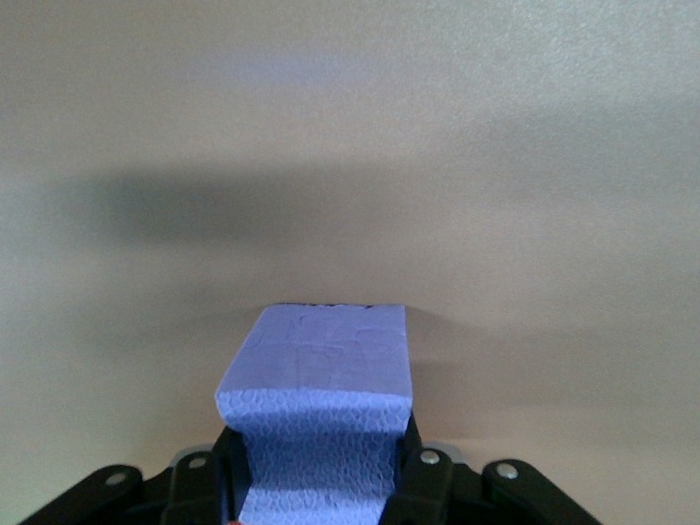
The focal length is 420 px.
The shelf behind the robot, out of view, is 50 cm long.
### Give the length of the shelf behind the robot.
50 cm

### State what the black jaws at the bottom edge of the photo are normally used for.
They are used for gripping and holding objects.

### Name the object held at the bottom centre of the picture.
A foam-like block

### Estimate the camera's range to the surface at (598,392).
0.178 metres

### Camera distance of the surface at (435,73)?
0.143 metres

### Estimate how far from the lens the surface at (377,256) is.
0.168 metres

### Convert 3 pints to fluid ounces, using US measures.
3 US pints is 48 US fluid ounces.

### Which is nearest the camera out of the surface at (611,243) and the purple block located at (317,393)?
the purple block located at (317,393)

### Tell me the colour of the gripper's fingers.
The gripper's fingers are black.

